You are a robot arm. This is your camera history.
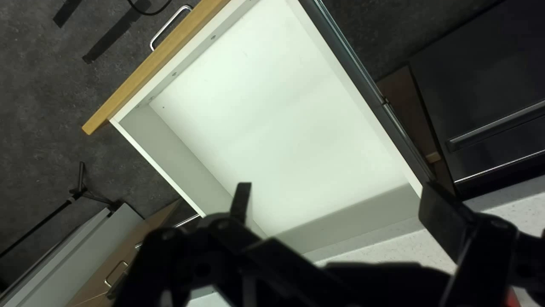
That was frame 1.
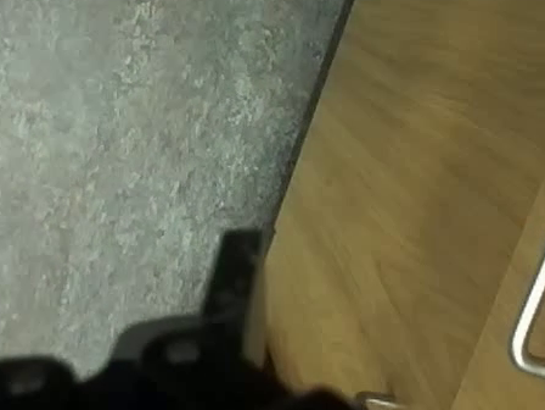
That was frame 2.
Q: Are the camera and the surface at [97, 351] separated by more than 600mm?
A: yep
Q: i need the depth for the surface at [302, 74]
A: ~1061mm
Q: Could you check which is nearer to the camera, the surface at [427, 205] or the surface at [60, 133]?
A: the surface at [427, 205]
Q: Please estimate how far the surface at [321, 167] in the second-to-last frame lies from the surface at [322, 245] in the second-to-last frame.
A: ~150mm
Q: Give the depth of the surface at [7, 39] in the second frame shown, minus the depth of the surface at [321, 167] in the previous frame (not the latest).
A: 370mm
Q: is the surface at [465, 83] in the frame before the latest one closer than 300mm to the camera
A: nope
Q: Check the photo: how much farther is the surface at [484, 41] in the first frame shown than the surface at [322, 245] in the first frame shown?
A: ~183mm
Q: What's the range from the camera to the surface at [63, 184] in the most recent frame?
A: ~1057mm
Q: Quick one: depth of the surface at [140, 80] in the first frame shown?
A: ~520mm
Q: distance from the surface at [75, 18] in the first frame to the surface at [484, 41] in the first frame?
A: ~1619mm
